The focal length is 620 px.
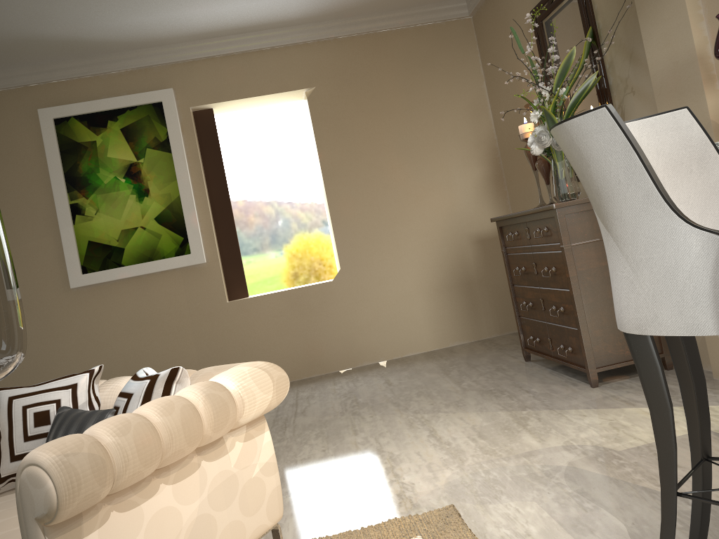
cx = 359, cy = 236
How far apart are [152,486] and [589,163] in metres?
1.03

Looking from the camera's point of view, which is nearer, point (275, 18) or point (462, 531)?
point (462, 531)

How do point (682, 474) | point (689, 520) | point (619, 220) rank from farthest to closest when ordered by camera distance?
point (682, 474) > point (689, 520) > point (619, 220)

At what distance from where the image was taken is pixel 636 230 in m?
1.06

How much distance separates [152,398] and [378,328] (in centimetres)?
293

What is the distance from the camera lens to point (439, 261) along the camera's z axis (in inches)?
171

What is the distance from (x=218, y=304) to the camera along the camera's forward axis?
4144 millimetres

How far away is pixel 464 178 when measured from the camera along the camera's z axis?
14.4 ft

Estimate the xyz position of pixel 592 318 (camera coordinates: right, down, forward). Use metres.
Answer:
(1.01, 0.36, 2.69)

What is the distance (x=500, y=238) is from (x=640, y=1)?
4.53 ft

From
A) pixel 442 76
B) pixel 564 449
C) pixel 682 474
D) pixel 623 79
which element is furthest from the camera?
pixel 442 76

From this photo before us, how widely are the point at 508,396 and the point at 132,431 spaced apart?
2009 mm

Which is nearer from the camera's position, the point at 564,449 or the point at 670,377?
the point at 564,449

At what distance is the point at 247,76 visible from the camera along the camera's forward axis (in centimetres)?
424

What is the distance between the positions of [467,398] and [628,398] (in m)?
0.73

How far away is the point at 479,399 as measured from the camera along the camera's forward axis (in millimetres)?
2838

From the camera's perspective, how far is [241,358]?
4145 millimetres

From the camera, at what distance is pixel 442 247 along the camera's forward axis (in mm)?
4344

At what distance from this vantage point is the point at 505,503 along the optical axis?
1.74 meters

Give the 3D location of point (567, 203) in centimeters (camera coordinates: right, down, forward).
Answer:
(89, -14, 267)

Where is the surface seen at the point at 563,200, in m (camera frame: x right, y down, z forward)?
(0.91, -0.16, 2.76)

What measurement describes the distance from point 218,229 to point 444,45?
205 centimetres

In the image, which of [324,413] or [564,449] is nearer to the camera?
[564,449]
